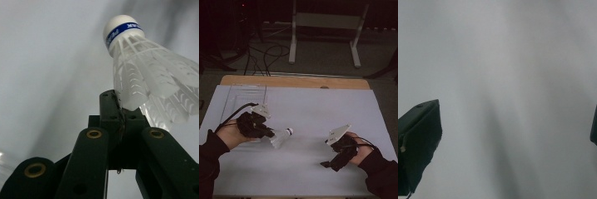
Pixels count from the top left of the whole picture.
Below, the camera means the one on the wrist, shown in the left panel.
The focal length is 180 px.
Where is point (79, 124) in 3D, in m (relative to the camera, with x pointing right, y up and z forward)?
(-0.026, -0.033, 0.242)

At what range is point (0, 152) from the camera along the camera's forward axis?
0.22m

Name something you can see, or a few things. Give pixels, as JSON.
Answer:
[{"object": "shuttlecock", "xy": [153, 74]}]

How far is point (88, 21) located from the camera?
0.30 meters

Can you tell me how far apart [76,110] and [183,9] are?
0.27 metres

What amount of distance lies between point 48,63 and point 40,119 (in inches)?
3.34

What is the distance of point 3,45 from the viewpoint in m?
0.27

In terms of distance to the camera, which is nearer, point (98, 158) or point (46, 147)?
point (98, 158)

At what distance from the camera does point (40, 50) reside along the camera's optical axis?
271 mm

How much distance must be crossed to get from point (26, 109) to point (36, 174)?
20.1cm

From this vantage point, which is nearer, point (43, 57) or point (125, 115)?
point (125, 115)

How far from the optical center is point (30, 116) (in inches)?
9.40

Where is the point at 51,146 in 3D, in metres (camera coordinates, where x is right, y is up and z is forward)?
(-0.061, -0.060, 0.230)

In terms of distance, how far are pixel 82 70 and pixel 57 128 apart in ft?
0.31

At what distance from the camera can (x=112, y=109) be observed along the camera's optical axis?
0.309ft

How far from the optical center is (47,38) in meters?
0.28

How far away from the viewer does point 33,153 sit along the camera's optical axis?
0.737 feet
